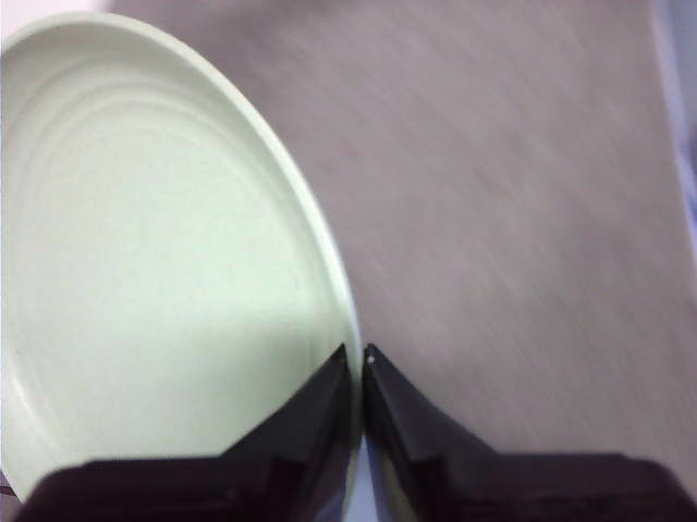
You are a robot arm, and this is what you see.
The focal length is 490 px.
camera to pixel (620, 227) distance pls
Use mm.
312 millimetres

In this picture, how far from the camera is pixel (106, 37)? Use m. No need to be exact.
0.14 metres

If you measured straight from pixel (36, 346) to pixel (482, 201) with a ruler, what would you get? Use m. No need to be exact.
0.29 metres

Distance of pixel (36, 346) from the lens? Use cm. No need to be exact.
19 centimetres

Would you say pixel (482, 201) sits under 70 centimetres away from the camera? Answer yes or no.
yes

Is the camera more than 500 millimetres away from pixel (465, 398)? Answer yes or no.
no

